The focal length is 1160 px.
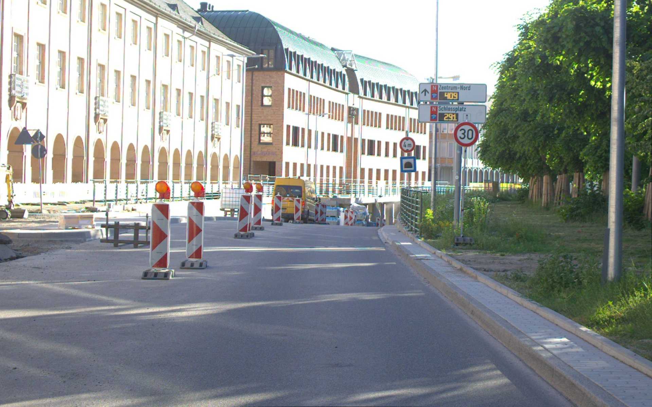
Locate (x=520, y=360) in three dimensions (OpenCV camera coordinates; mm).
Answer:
(1743, 1418, 10310)

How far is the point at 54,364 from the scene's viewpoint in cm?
970

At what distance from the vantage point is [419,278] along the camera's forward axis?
1946cm

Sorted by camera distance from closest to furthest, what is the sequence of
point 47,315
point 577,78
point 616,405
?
point 616,405
point 47,315
point 577,78

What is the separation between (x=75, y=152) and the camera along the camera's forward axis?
63731 mm

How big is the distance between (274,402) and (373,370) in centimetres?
165

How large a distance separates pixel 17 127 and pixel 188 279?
125 feet

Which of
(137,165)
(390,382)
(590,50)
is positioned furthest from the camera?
(137,165)

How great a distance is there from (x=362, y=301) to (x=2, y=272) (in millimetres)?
6471

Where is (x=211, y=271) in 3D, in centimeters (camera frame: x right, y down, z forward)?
(-196, 125, 2026)

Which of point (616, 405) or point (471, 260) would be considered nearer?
point (616, 405)

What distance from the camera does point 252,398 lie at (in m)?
8.48

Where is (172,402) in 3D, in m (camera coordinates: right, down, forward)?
(-1.07, 1.43, 8.23)

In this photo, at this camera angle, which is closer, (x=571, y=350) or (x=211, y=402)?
(x=211, y=402)

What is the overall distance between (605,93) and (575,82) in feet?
3.81

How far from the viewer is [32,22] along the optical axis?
5575 centimetres

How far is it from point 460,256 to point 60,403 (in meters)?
15.2

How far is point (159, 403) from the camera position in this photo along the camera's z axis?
8067 millimetres

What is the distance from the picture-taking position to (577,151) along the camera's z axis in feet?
157

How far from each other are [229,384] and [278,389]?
0.42 metres

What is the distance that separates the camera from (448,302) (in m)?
15.6

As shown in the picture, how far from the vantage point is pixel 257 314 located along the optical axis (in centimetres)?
1372

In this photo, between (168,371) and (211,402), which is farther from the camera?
(168,371)
